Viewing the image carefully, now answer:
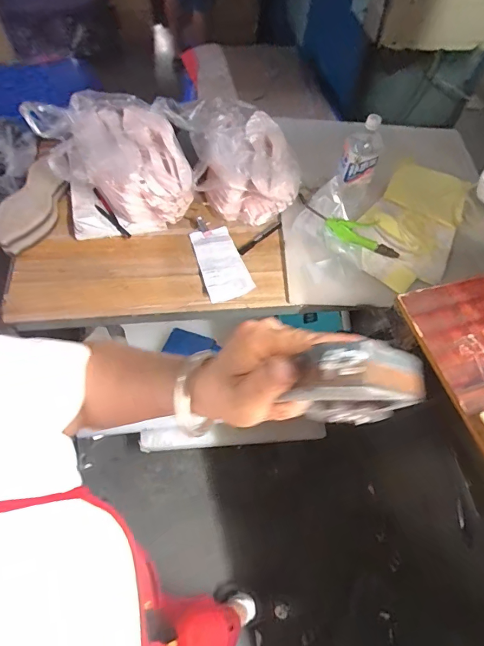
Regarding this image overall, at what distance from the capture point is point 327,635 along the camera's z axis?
111.2 centimetres

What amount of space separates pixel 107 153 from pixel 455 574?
1.458 meters

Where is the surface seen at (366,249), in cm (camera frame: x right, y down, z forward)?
(28.6, -16.9, 92.7)

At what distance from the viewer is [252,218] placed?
0.977 metres

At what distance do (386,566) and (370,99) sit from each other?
178.4 cm

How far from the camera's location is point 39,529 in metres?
0.286

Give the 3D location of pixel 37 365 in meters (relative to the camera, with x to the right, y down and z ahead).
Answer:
(-0.173, 0.036, 0.340)

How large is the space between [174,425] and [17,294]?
0.579 metres

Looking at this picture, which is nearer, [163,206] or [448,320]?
[448,320]

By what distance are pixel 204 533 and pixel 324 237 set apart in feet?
3.013

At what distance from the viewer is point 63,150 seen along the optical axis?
86.8 centimetres

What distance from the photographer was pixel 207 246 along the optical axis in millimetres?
922

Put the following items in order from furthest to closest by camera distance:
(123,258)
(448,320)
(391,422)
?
(391,422), (123,258), (448,320)

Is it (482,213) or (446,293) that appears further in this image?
(482,213)

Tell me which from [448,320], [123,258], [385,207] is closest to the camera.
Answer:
[448,320]

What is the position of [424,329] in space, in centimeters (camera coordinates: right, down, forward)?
(28.1, 1.0, 61.9)

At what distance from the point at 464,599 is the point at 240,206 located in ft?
4.125

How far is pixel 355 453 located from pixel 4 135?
162.8 cm

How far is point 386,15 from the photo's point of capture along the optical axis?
1.336m

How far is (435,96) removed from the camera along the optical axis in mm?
1746

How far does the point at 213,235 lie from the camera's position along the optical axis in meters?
0.942

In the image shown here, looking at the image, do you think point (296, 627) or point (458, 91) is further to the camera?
point (458, 91)

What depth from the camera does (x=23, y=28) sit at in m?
1.701
